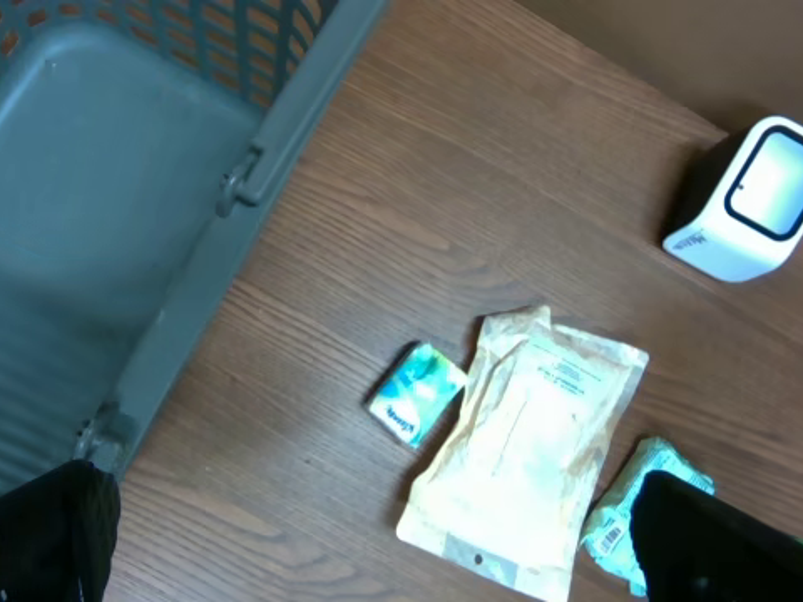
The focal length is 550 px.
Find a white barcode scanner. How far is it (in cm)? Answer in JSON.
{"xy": [762, 181], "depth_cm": 45.9}
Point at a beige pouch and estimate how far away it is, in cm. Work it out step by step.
Pixel: (502, 492)
Edges: (459, 419), (596, 474)
Apparent size = sqrt((596 - 459)^2 + (474 - 419)^2) = 148 px
Real size: about 12.4 cm
Depth = focal length * real size / apparent size = 550 * 12.4 / 148 = 46.1 cm
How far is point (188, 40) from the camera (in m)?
0.399
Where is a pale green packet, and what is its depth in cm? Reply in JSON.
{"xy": [606, 529], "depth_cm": 45.6}
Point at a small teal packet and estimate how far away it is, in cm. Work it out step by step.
Pixel: (424, 383)
Edges: (389, 429), (443, 357)
Apparent size = sqrt((443 - 389)^2 + (429 - 357)^2) = 90 px
Real size: about 7.3 cm
Depth = focal length * real size / apparent size = 550 * 7.3 / 90 = 44.6 cm
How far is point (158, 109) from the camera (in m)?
0.437
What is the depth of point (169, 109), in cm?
43.9
